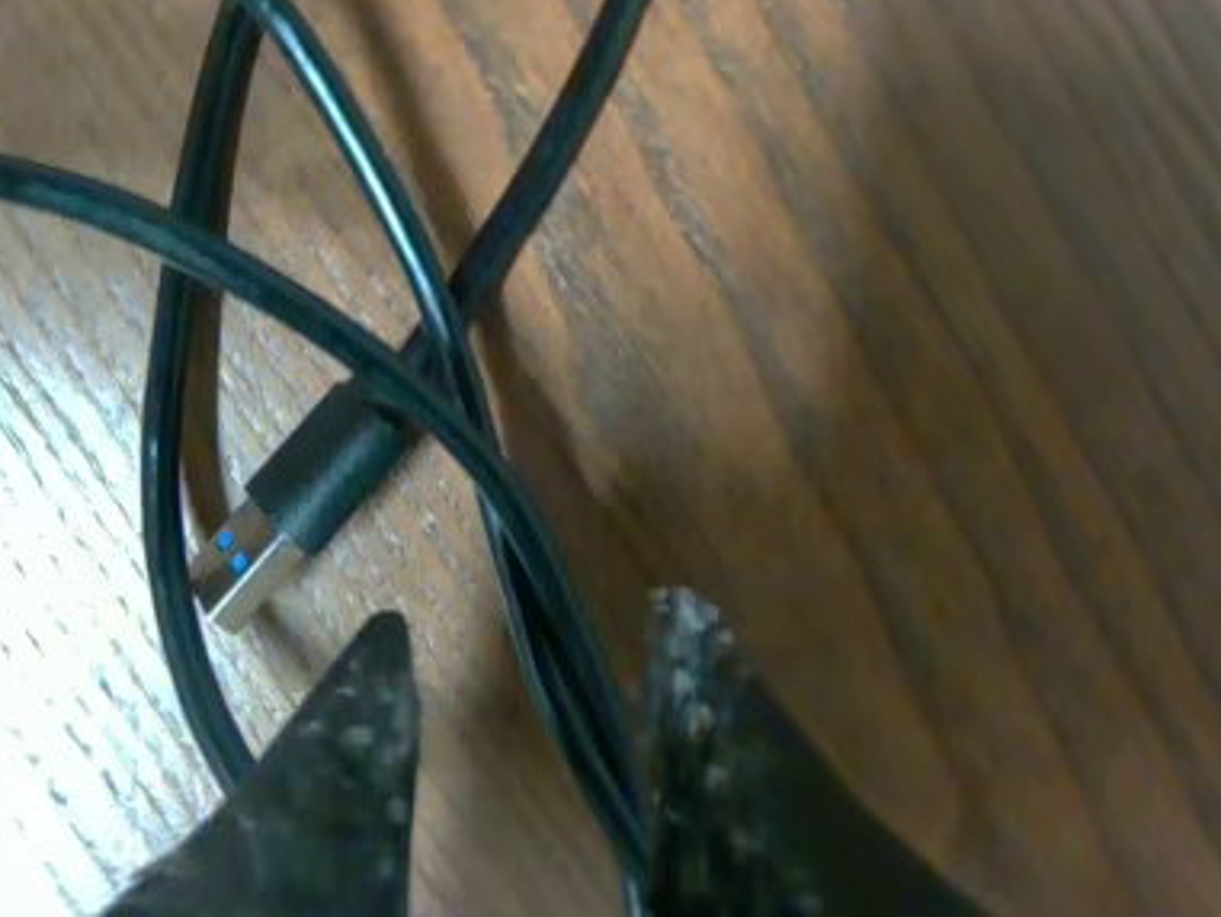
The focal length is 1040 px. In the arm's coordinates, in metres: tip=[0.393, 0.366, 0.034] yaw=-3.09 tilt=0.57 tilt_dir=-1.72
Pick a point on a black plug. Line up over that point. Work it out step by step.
Black plug: pixel (286, 527)
Where the gripper would land: (468, 648)
Error right in the picture ~ -0.022 m
Error up in the picture ~ 0.015 m
Picture right, in the arm's axes = (cos(yaw), sin(yaw)) = (cos(-3.09), sin(-3.09)) = (-0.999, -0.052)
Picture up, in the arm's axes = (-sin(yaw), cos(yaw)) = (0.052, -0.999)
Move = error right * picture right + error up * picture up = -0.022 * (-0.999, -0.052) + 0.015 * (0.052, -0.999) = (0.023, -0.014) m
Target = tip + move = (0.393, 0.366) + (0.023, -0.014) = (0.416, 0.352) m
Distance to move = sqrt(0.023**2 + (-0.014)**2) = 0.027 m
Lined up already (within 0.02 m)? 0.027 >= 0.02, so no
